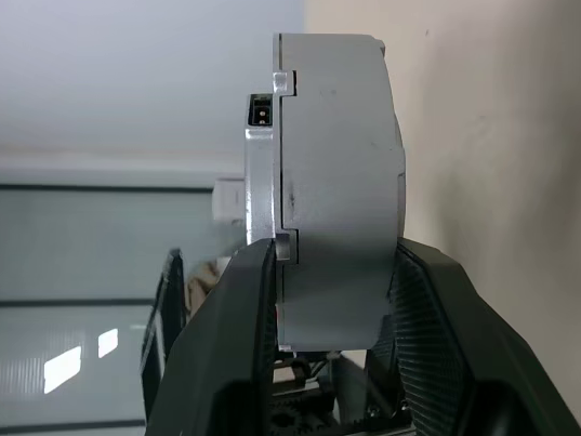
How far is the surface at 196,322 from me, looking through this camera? About 0.069 meters
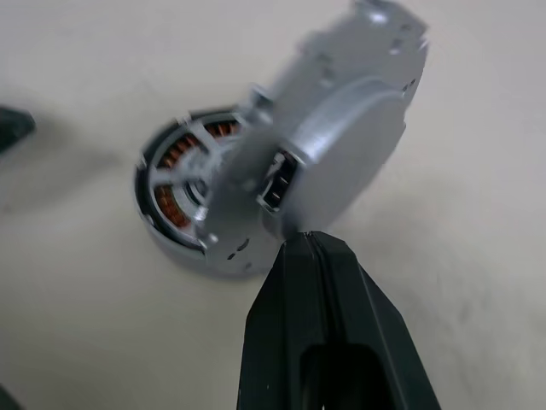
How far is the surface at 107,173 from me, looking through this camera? About 0.192 meters
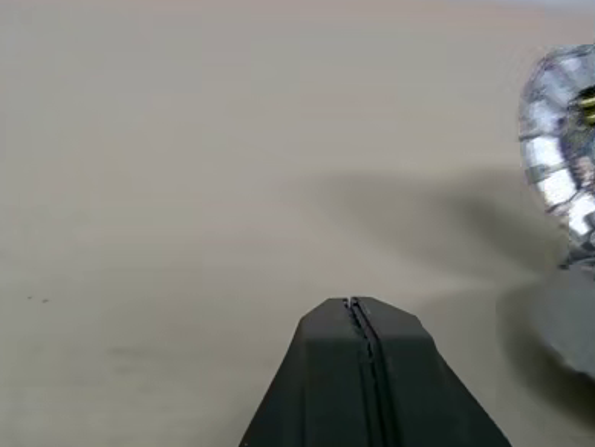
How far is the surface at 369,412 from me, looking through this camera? About 0.065 meters
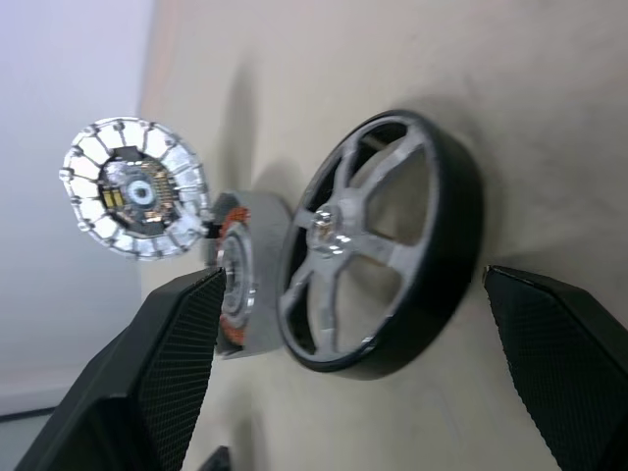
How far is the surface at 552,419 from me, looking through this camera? About 0.072 meters
